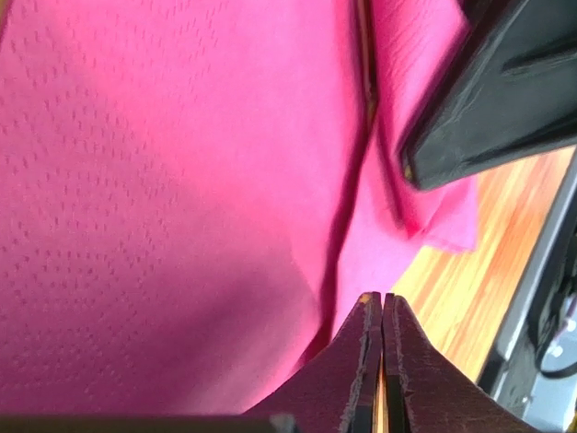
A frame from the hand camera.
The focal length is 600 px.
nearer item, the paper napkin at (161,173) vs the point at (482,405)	point at (482,405)
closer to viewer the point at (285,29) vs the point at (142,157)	point at (142,157)
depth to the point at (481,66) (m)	0.144
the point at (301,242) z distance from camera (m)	0.149
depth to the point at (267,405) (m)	0.081
